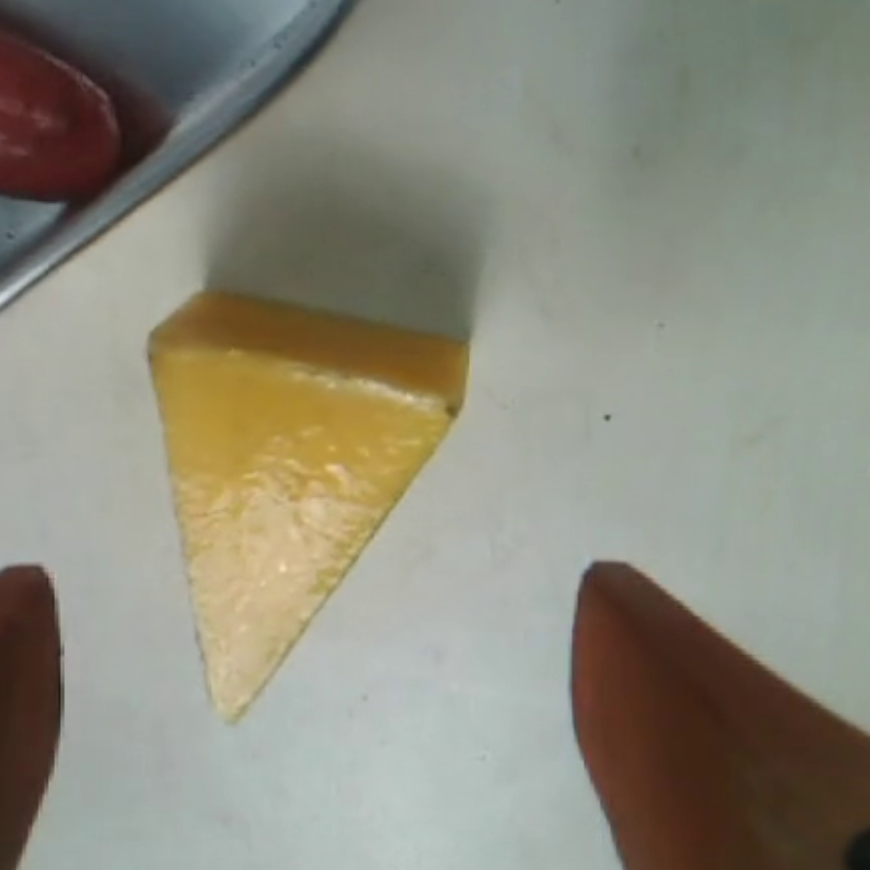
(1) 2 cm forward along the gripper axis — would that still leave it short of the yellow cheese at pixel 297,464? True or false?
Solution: true
